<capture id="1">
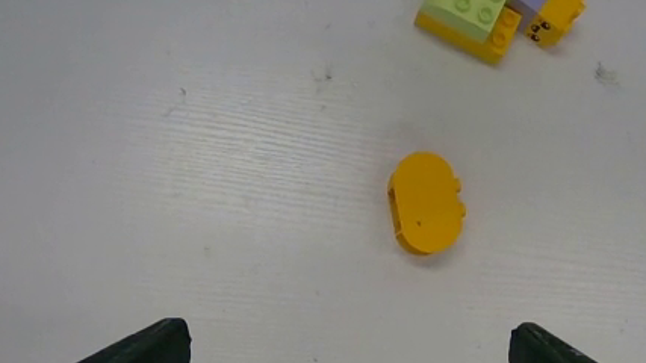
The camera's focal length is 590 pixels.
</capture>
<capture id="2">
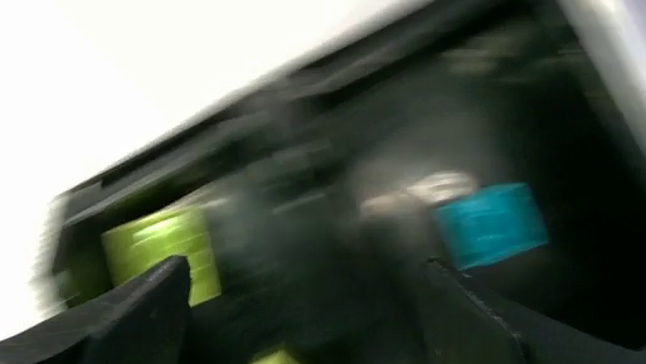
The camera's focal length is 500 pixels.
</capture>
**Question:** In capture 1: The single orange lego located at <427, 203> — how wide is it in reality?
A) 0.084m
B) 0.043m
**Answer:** B

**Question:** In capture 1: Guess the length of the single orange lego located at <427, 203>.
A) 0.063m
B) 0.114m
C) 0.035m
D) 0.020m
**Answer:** A

